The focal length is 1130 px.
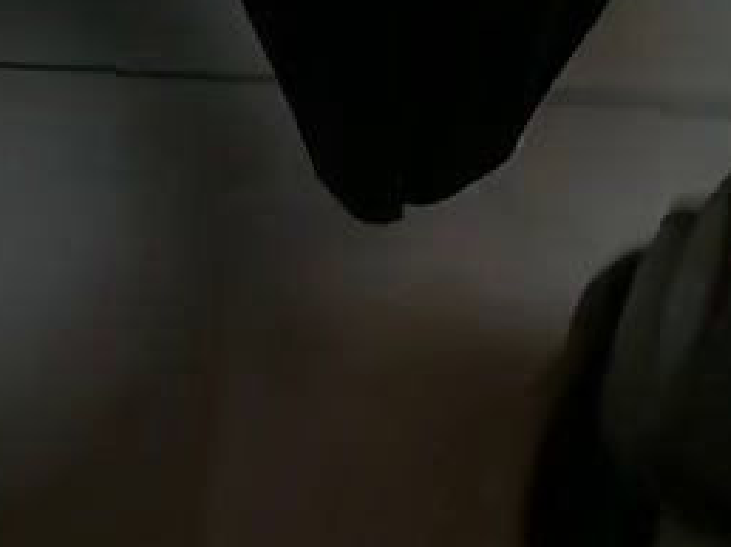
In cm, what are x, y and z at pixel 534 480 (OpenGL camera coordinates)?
(8.7, -10.8, -58.3)

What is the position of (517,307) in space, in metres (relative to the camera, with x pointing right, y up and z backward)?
(0.081, -0.019, -0.606)

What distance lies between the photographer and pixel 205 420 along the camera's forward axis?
0.606m

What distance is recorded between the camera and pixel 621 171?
0.619 m

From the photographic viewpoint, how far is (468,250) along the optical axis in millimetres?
615

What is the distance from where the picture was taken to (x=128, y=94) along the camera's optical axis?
66.9cm

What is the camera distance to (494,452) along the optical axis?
58.9cm

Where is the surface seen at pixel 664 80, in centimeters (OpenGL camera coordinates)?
(16.3, 10.4, -63.1)

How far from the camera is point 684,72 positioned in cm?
63.1

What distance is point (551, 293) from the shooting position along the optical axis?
0.607m

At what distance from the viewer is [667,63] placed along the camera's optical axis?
633 millimetres

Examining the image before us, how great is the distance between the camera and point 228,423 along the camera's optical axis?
0.604 m
